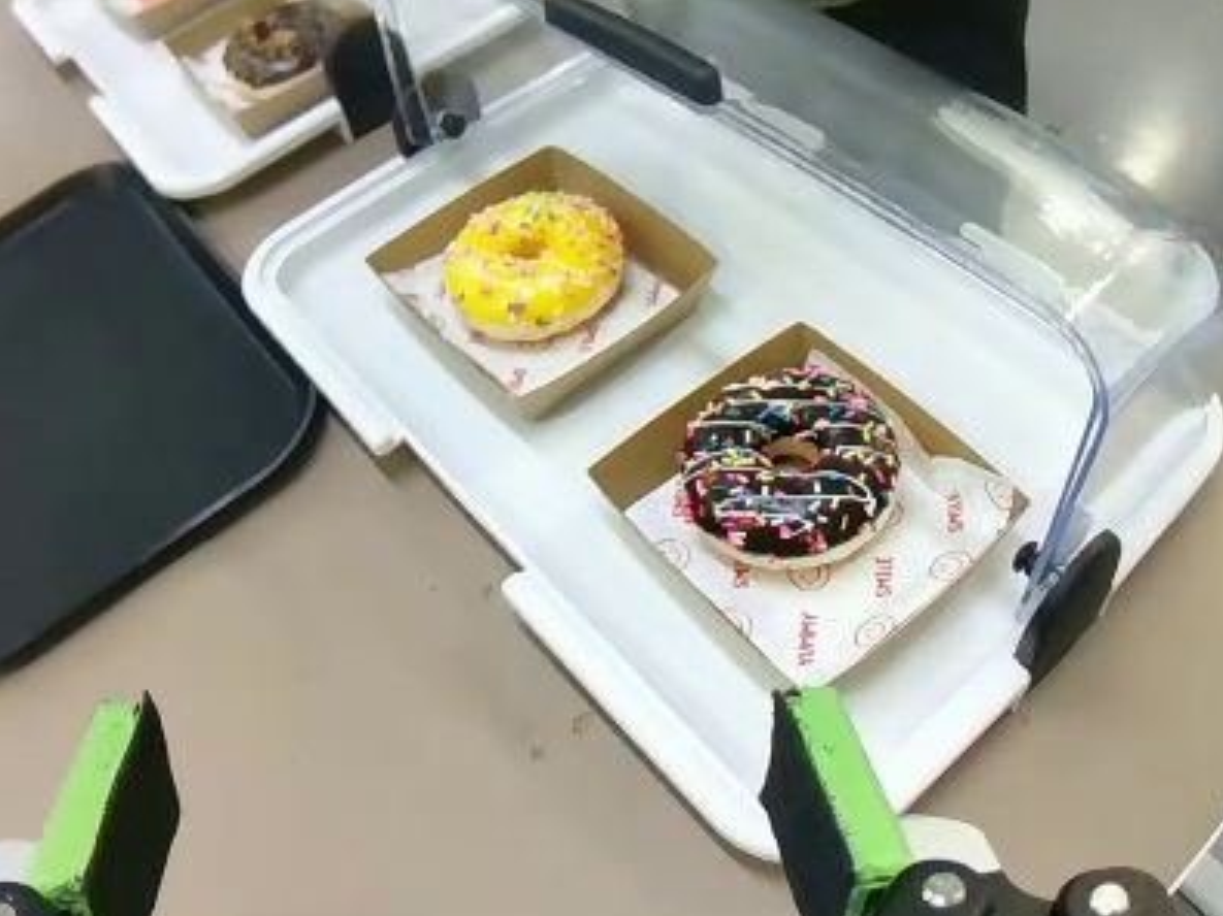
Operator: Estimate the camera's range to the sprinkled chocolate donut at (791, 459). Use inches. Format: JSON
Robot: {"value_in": 18.7}
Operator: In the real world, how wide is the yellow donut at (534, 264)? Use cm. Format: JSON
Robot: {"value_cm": 9.0}
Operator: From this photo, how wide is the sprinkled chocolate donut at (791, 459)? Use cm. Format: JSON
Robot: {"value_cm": 8.9}
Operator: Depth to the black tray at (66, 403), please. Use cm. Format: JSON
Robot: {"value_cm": 62.5}
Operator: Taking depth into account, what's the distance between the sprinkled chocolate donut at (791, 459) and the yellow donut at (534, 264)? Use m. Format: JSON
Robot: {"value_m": 0.159}
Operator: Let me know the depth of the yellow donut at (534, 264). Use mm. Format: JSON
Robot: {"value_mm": 547}
